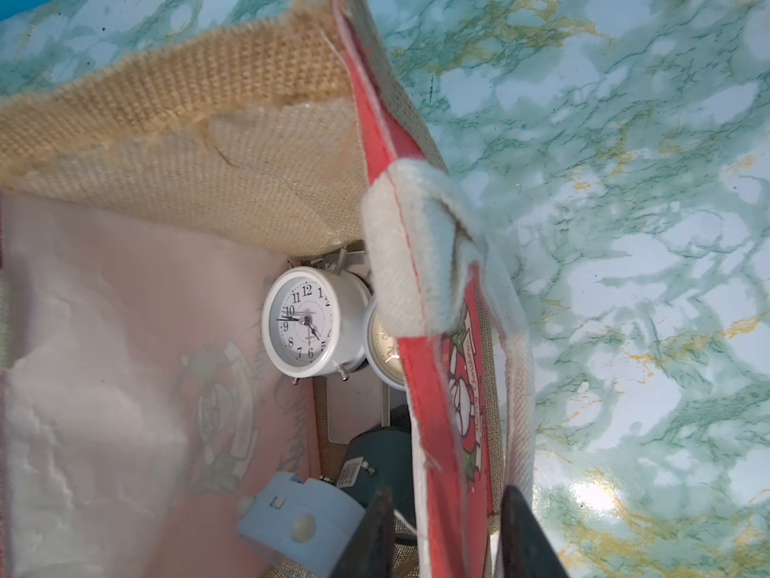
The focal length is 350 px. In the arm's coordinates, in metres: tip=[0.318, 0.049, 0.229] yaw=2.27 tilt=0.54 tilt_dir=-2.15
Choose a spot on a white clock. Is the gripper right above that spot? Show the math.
White clock: pixel (317, 303)
Where the gripper would land: (435, 509)
Error right in the image ≈ -0.125 m
Error up in the image ≈ 0.064 m
Image right, in the arm's axes = (cos(yaw), sin(yaw)) = (cos(2.27), sin(2.27)) = (-0.644, 0.765)
Image up, in the arm's axes = (-sin(yaw), cos(yaw)) = (-0.765, -0.644)
Move = error right × image right + error up × image up = -0.125 × (-0.644, 0.765) + 0.064 × (-0.765, -0.644) = (0.032, -0.137) m
New position = tip + move = (0.318, 0.049) + (0.032, -0.137) = (0.350, -0.088) m
Length of the move = √(0.032² + (-0.137)²) = 0.141 m
Lined up (within 0.02 m)? 0.141 ≥ 0.02, so no
